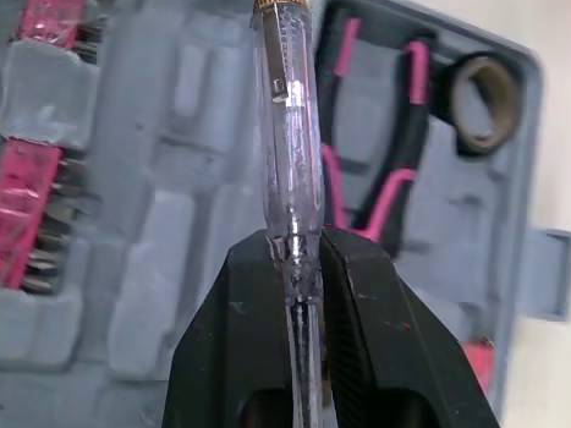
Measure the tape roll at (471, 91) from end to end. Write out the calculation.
Physical span ≈ 4.4 cm
Endpoints: (454, 63), (504, 142)
Apparent span = √((504 − 454)² + (142 − 63)²) = 93 px
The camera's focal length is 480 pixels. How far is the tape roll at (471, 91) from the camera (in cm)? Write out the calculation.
Distance from the camera = focal length × physical span ÷ apparent span = 480 × 4.4 ÷ 93 = 22.7 cm
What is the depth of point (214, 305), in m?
0.073
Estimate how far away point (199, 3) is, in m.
0.176
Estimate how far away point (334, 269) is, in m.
0.079
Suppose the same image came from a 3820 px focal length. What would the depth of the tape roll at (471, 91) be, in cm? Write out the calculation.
Distance from the camera = focal length × physical span ÷ apparent span = 3820 × 4.4 ÷ 93 = 180.7 cm
